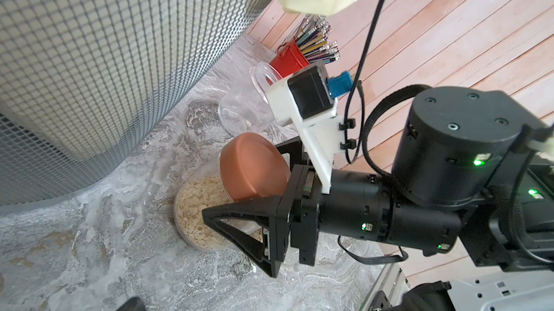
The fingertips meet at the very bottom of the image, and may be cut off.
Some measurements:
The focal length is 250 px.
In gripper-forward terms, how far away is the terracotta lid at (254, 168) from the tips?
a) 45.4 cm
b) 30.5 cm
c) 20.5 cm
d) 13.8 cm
d) 13.8 cm
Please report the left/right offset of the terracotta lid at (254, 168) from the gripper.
left: 1.8 cm
